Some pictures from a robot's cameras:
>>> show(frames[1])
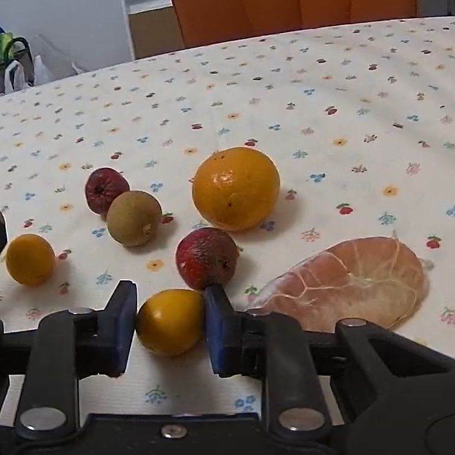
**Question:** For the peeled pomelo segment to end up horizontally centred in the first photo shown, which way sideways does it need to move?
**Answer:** left

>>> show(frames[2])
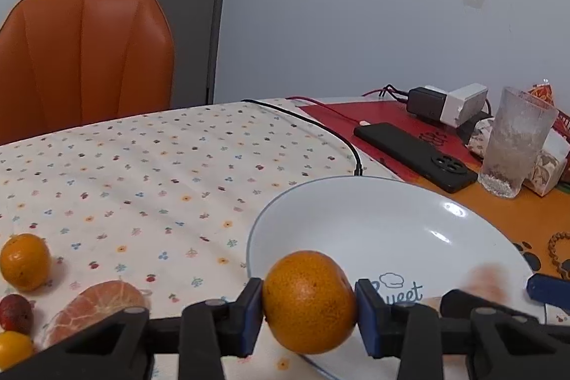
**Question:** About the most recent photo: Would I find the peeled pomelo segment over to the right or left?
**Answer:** left

